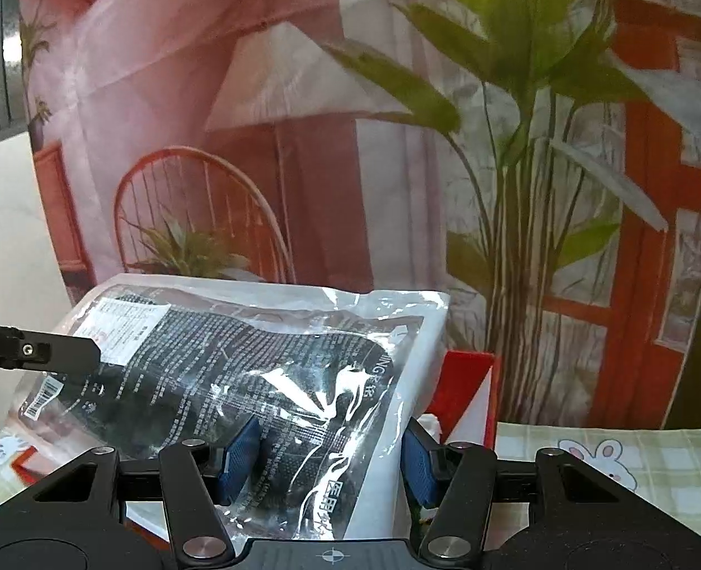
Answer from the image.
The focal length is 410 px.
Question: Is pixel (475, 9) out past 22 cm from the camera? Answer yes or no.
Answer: Yes.

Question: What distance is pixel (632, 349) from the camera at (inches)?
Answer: Estimated at 15.0 in.

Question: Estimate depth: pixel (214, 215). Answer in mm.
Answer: Around 586 mm.

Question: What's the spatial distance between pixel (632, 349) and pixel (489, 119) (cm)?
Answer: Around 28.8 cm.

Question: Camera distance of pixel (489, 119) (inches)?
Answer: Roughly 15.0 in.

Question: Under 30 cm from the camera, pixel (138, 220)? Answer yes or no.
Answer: No.

